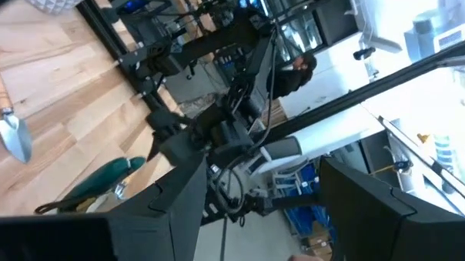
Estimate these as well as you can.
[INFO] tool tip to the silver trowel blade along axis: 0.24m
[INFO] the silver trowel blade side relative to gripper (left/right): left
